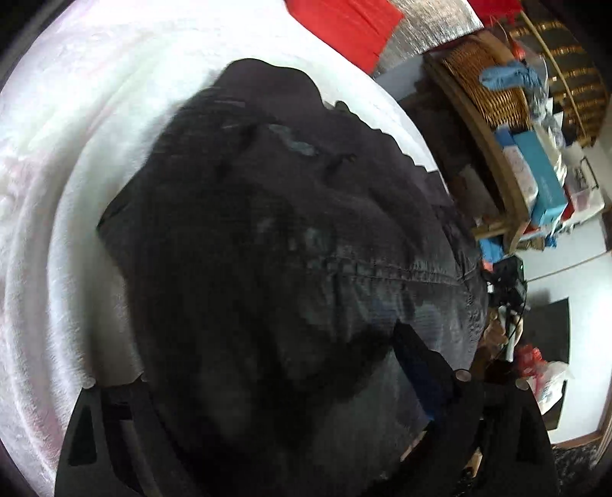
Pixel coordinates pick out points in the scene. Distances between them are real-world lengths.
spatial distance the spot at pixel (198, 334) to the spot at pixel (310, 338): 5 cm
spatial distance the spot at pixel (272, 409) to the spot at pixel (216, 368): 3 cm
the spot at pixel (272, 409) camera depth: 8 cm
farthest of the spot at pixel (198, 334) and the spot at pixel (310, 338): the spot at pixel (310, 338)
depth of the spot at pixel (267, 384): 8 cm
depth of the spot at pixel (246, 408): 7 cm
